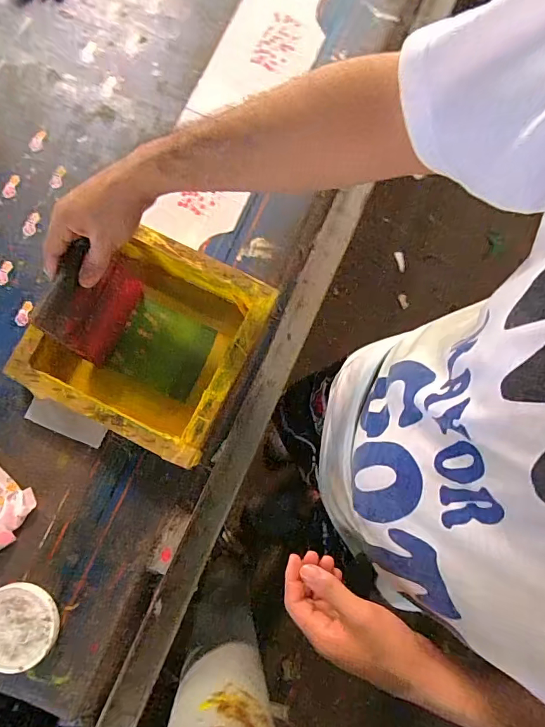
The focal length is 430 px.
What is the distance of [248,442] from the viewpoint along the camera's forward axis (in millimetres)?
541

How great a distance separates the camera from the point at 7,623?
422 mm

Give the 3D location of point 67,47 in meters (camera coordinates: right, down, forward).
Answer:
(-0.307, -0.448, 0.677)

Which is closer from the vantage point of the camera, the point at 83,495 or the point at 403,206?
the point at 83,495

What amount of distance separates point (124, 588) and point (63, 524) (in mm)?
107

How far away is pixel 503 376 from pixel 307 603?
0.896 feet

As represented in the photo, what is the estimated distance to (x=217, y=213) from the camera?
0.61 m

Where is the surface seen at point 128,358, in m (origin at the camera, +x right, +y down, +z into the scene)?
(-0.189, 0.001, 0.545)

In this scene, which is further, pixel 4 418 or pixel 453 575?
pixel 4 418

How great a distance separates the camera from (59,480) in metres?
0.49

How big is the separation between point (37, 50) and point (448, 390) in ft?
2.46

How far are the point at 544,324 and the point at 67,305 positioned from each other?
0.45 m

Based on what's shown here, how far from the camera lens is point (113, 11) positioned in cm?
70.8

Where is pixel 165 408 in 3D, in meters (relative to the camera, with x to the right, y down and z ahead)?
(-0.139, 0.064, 0.528)

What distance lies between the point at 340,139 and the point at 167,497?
0.41 metres

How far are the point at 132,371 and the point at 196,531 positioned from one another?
21.8 centimetres

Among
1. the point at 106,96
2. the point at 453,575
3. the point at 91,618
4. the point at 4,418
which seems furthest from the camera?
the point at 106,96

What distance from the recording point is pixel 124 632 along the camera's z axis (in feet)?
1.46

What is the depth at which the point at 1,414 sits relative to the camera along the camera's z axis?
19.88 inches

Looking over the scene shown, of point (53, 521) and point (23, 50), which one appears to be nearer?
point (53, 521)

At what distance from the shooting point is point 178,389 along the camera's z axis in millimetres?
541

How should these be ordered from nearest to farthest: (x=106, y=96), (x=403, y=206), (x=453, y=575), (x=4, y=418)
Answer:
(x=453, y=575) < (x=4, y=418) < (x=403, y=206) < (x=106, y=96)

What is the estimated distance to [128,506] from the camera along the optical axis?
1.599ft
